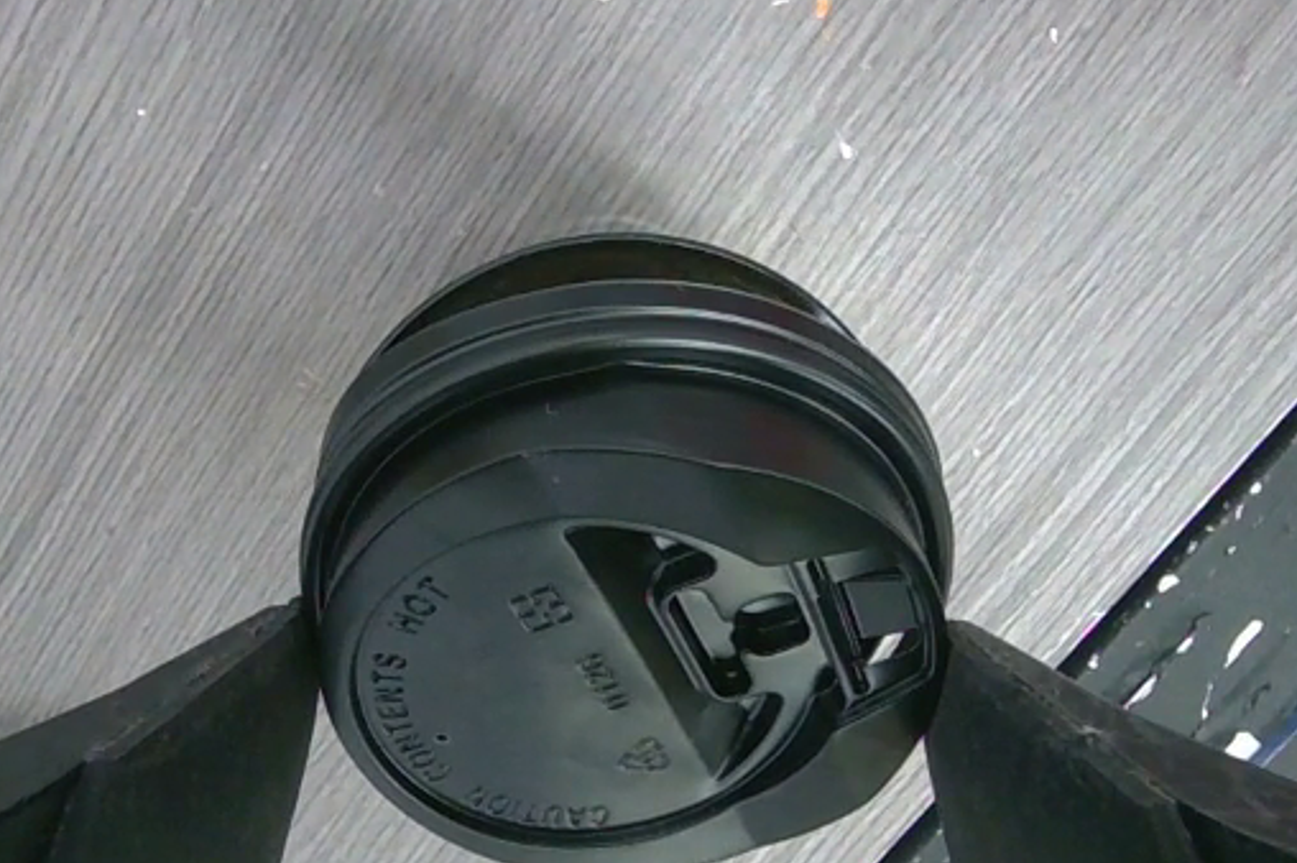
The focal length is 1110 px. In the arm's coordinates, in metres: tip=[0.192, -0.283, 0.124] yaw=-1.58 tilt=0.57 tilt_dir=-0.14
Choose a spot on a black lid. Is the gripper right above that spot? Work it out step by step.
Black lid: pixel (629, 529)
Where the gripper would land: (614, 628)
Offset right in the image: about 0.001 m
Offset up in the image: about 0.021 m
Image right, in the arm's axes = (cos(yaw), sin(yaw)) = (cos(-1.58), sin(-1.58)) = (-0.009, -1.000)
Image up, in the arm's axes = (-sin(yaw), cos(yaw)) = (1.000, -0.009)
Move = offset right * image right + offset up * image up = 0.001 * (-0.009, -1.000) + 0.021 * (1.000, -0.009) = (0.021, -0.001) m
New position = tip + move = (0.192, -0.283) + (0.021, -0.001) = (0.213, -0.284) m
Distance to move = sqrt(0.021^2 + (-0.001)^2) = 0.021 m
Lined up (within 0.02 m)? 0.021 >= 0.02, so no
